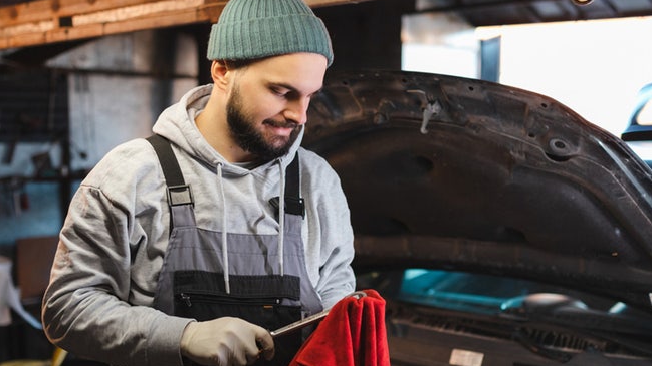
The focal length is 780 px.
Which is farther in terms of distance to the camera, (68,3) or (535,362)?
(68,3)

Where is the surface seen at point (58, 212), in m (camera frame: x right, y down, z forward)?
(-2.37, 0.26, 6.90)

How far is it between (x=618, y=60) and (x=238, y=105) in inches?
352

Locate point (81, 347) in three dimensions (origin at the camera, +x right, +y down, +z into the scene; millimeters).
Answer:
(-520, 351, 1655)

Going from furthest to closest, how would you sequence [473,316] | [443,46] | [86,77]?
[443,46] → [86,77] → [473,316]

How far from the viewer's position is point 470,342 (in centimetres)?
300

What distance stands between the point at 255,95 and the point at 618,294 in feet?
5.34

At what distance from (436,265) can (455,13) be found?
22.3 feet

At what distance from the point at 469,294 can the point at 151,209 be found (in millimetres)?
2317

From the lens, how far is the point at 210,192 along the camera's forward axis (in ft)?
5.93

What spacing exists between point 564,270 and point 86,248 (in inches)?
69.1

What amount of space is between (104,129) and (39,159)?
703mm

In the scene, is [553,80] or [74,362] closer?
[74,362]

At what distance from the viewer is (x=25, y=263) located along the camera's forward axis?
6.52m

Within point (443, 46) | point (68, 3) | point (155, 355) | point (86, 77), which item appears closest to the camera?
point (155, 355)

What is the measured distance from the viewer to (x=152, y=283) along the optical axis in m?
1.75

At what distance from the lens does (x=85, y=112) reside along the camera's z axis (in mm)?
6965

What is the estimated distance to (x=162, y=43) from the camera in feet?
24.7

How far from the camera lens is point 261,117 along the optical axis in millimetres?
1745

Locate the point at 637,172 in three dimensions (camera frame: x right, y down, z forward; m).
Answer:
(0.94, -0.03, 2.35)

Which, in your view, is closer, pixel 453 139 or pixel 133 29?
pixel 453 139

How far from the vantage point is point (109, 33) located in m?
3.59

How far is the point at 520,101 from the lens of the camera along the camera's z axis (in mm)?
2388
